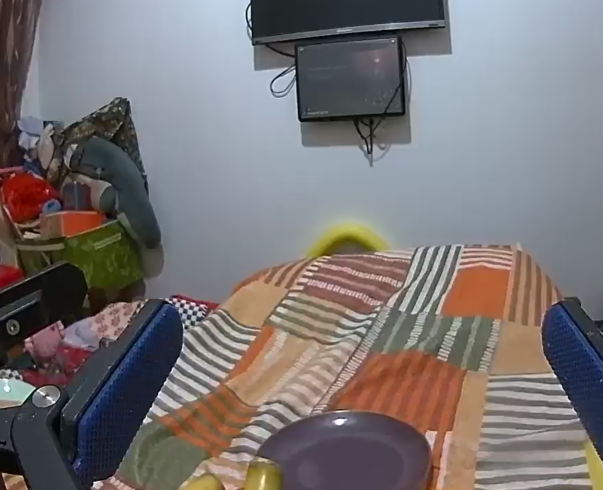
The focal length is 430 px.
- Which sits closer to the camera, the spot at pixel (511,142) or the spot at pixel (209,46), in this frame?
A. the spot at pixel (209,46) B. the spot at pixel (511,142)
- B. the spot at pixel (511,142)
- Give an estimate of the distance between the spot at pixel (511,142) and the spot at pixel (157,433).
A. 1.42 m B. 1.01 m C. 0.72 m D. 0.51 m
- A. 1.42 m
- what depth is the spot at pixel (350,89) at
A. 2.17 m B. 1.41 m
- B. 1.41 m
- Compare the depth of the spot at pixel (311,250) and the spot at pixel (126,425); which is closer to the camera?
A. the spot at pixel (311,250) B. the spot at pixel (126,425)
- B. the spot at pixel (126,425)
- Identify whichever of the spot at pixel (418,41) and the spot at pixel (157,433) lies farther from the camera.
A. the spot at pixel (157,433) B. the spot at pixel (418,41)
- B. the spot at pixel (418,41)
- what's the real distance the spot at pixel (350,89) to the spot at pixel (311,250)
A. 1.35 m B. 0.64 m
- B. 0.64 m
